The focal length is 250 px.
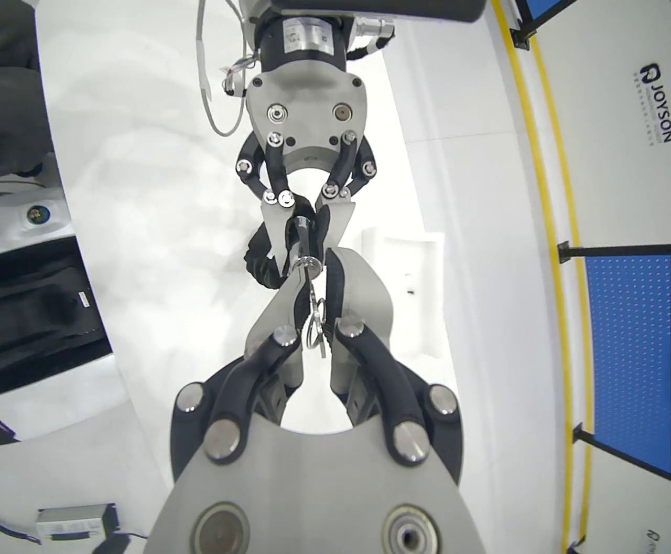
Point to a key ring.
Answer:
(315, 326)

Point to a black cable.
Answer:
(257, 261)

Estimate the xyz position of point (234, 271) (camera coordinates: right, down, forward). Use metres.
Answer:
(-0.149, 0.006, 0.416)

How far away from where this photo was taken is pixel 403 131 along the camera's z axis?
1.196m

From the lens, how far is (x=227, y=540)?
0.146ft

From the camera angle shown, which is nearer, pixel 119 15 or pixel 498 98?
pixel 119 15

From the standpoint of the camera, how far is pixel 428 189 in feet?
4.129

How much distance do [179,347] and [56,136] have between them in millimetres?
360

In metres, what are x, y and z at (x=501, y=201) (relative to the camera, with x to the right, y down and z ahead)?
(1.079, -0.400, 1.445)

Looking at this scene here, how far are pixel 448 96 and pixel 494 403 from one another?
182.4 centimetres

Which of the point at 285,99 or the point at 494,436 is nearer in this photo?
the point at 285,99

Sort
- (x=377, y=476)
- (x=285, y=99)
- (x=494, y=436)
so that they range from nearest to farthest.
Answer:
(x=377, y=476)
(x=285, y=99)
(x=494, y=436)

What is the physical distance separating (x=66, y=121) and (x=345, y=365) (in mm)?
523

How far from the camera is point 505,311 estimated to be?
1.477 m

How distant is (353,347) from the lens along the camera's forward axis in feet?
0.261

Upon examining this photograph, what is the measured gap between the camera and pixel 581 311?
1730mm

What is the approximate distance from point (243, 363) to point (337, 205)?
0.109 m

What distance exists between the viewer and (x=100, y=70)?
0.348 metres

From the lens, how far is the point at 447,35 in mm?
1283
